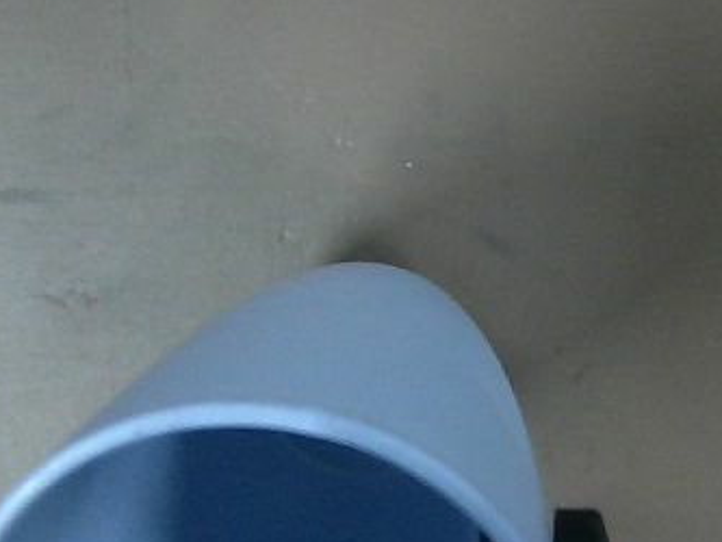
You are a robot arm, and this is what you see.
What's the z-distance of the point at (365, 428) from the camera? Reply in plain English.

Estimated at 11.7 centimeters.

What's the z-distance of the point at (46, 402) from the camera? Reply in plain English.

Estimated at 25.3 centimeters.

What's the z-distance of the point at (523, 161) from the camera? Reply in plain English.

Estimated at 22.1 centimeters.

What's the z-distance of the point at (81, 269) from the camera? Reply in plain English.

Estimated at 24.3 centimeters.

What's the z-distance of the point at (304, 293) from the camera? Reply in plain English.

Estimated at 17.0 centimeters.

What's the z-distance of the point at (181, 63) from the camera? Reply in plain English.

Estimated at 22.6 centimeters.

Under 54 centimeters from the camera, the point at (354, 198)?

Yep

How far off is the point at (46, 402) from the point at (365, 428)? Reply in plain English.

They're about 15.6 centimeters apart.

